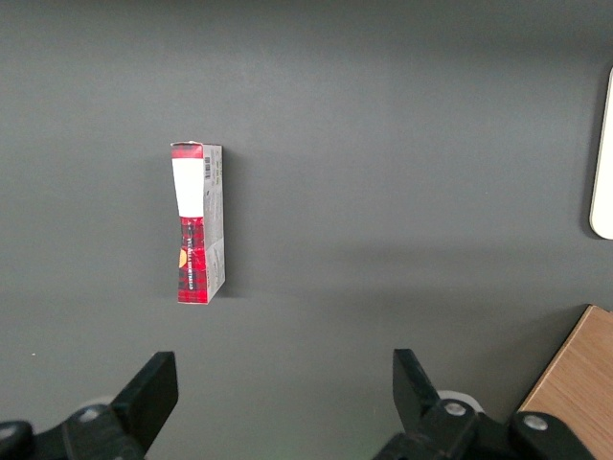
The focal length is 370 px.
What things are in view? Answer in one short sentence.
A red and white box, a wooden item, the edge of a white object and two black gripper fingers are on or above a grey surface.
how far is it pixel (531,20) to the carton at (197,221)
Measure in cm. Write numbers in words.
fifty-one centimetres
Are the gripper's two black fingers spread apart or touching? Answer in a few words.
Spread apart
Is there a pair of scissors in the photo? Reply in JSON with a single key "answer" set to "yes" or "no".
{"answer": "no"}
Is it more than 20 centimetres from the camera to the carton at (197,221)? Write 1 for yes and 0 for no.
1
